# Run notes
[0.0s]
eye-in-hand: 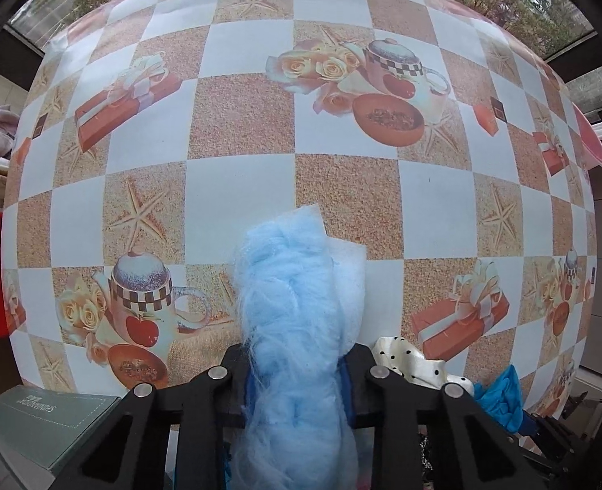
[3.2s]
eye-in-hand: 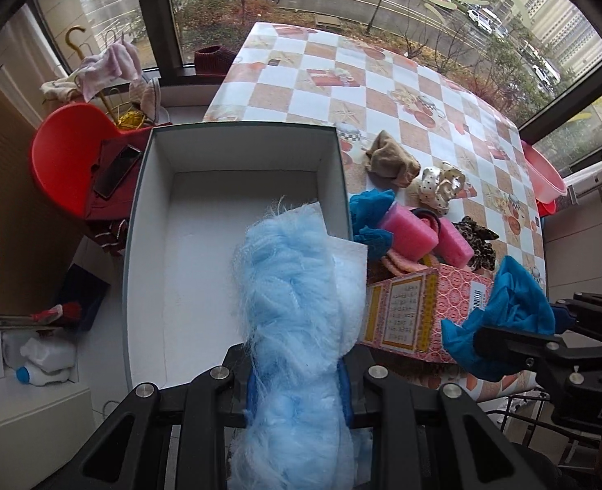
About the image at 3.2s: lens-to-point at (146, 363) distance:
19.6 centimetres
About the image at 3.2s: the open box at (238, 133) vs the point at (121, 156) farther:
The point at (121, 156)
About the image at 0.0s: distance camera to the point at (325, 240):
10.3 centimetres
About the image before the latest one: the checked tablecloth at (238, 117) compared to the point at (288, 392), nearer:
The point at (288, 392)
